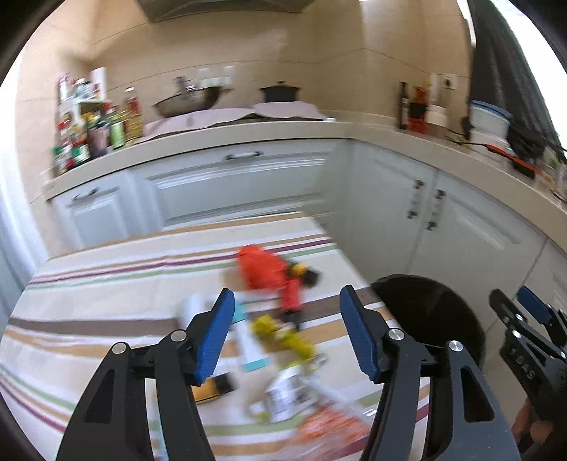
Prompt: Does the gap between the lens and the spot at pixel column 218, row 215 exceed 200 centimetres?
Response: no

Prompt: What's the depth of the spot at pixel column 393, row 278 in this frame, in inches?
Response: 15.0 inches

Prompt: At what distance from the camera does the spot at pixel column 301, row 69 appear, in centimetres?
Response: 100.1 centimetres

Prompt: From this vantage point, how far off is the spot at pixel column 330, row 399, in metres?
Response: 0.147 metres

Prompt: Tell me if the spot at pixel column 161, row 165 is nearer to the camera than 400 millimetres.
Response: no

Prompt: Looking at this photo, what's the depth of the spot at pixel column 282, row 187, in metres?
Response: 0.781 metres

